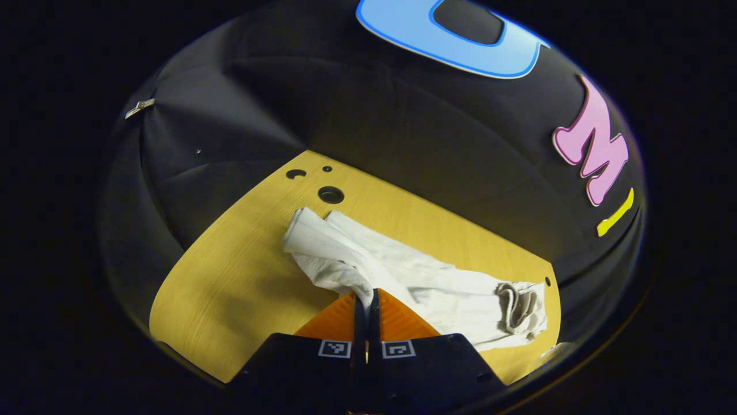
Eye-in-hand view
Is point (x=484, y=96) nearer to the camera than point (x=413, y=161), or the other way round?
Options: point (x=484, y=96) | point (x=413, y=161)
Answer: point (x=484, y=96)
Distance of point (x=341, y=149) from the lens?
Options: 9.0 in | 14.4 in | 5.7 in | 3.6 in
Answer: 14.4 in
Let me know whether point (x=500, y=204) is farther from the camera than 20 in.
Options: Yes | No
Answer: No
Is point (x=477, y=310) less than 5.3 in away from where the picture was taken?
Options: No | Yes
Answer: No
